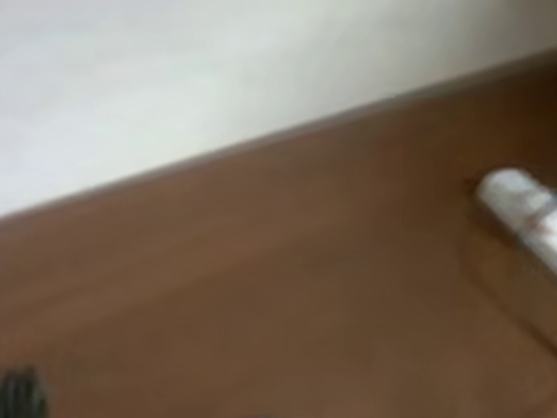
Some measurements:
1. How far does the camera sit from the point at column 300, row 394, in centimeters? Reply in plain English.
From the viewpoint of this photo, the point at column 300, row 394 is 51.2 centimeters away.
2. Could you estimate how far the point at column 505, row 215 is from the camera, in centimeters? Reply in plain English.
The point at column 505, row 215 is at a depth of 65.8 centimeters.
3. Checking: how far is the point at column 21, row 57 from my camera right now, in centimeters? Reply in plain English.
The point at column 21, row 57 has a depth from the camera of 50.5 centimeters.
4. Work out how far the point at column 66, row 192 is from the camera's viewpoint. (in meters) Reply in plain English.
The point at column 66, row 192 has a depth from the camera of 0.618 meters.
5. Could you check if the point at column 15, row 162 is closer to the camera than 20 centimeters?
No.
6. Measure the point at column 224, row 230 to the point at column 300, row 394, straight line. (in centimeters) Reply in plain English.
A straight line from the point at column 224, row 230 to the point at column 300, row 394 would be 17.7 centimeters long.
